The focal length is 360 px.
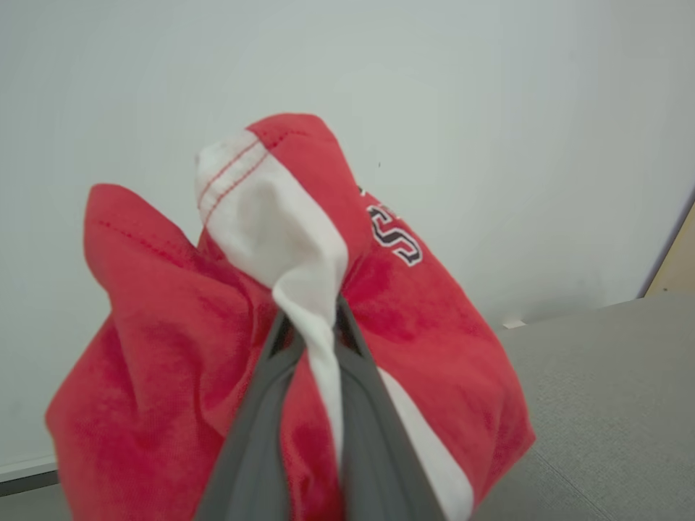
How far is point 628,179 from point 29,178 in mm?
1427

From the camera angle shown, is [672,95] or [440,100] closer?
[440,100]

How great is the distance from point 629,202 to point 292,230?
141.5 cm

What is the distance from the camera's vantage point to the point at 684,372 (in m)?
0.595

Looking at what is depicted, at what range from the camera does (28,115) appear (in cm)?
37.9

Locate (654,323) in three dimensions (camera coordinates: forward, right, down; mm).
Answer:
(759, 622, 128)

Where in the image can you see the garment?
(190, 362)

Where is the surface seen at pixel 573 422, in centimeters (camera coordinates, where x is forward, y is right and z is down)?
(48.2, 29.8, 21.4)

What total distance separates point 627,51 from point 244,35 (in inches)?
35.80

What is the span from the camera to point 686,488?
40.1 centimetres

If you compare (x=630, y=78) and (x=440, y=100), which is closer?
(x=440, y=100)

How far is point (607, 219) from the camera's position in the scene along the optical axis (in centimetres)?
115.3

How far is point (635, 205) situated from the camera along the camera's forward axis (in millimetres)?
1206

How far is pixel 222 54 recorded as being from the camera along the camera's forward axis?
46.9 centimetres

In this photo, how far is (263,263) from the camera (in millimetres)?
99

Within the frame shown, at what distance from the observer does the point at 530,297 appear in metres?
1.127

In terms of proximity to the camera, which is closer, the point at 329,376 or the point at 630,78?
the point at 329,376

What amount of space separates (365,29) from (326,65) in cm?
8.4
